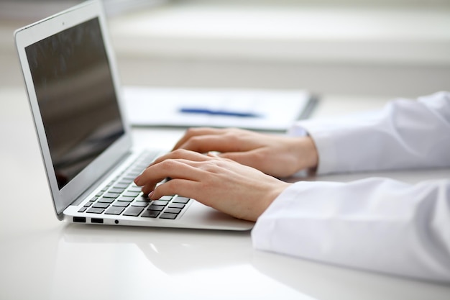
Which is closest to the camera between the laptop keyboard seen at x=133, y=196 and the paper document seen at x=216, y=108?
the laptop keyboard
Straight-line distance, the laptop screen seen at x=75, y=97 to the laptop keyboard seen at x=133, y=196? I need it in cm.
13.4 cm
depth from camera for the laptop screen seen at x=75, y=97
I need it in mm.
1074 mm
